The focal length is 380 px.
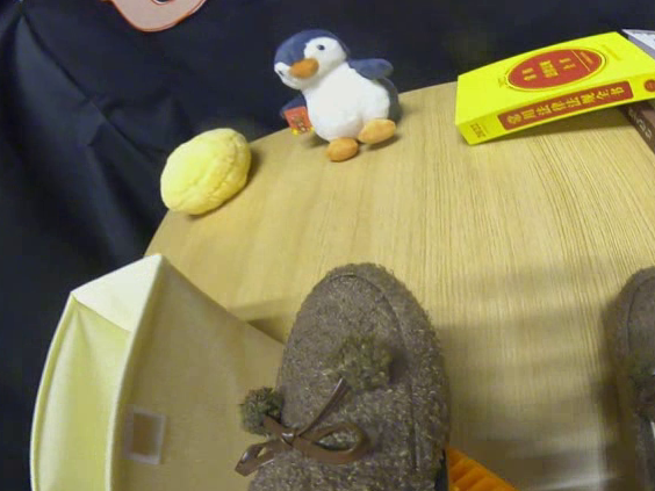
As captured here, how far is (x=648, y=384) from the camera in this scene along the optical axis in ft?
0.44

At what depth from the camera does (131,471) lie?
163 millimetres

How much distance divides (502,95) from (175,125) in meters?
0.88

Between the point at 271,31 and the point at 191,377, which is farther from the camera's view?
the point at 271,31

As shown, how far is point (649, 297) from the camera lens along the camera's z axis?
17.0 centimetres

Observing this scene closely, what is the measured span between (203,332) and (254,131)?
802 mm

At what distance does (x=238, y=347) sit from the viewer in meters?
0.29

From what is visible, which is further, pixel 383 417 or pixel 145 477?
pixel 145 477

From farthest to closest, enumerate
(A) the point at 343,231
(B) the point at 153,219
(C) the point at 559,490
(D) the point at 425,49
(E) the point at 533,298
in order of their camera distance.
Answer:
1. (B) the point at 153,219
2. (D) the point at 425,49
3. (A) the point at 343,231
4. (E) the point at 533,298
5. (C) the point at 559,490

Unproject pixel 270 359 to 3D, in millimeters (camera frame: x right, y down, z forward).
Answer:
(-54, 111, 319)

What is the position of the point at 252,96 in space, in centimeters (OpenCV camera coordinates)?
(-19.5, -40.0, 83.1)

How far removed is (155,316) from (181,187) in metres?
0.41

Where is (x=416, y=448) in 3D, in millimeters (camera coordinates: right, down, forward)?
(25, 75, 104)

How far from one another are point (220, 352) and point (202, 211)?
1.367 ft

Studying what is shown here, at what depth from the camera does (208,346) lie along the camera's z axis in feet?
0.85

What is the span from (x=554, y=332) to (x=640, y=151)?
0.889ft

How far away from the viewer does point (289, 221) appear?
1.648 ft

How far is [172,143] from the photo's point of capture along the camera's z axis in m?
1.00

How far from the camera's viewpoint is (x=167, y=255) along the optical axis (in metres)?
0.63

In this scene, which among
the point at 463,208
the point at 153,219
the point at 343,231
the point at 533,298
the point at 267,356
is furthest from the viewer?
the point at 153,219

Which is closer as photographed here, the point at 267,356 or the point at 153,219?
the point at 267,356

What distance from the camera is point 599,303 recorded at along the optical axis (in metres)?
0.24

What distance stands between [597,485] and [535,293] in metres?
0.18
